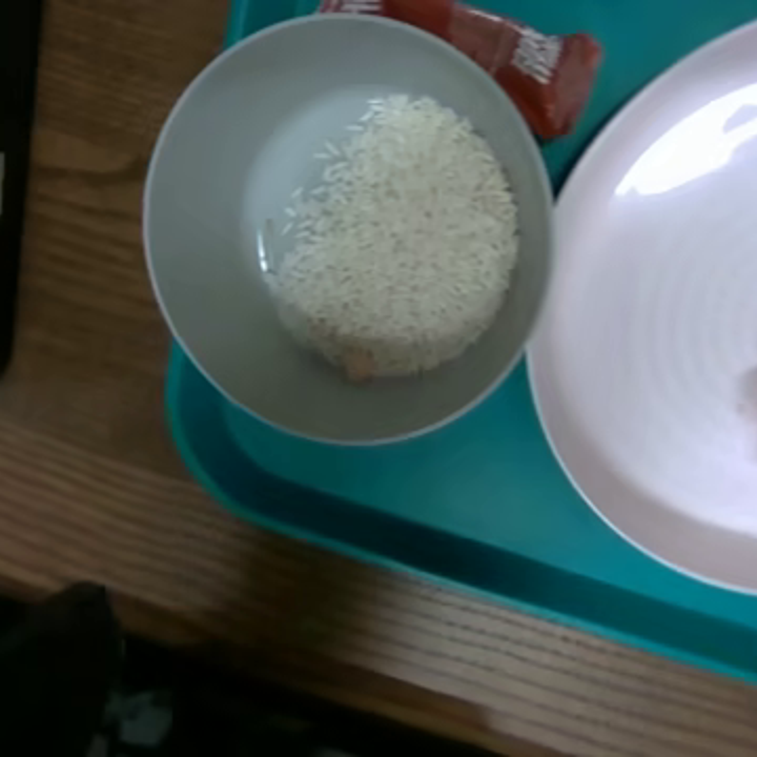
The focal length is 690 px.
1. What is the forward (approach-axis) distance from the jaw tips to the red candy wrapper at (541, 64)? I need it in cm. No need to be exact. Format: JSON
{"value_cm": 15}
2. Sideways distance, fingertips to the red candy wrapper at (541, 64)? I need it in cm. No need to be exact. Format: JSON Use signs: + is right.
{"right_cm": 3}
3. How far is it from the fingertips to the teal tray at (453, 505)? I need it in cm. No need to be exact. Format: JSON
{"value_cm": 17}
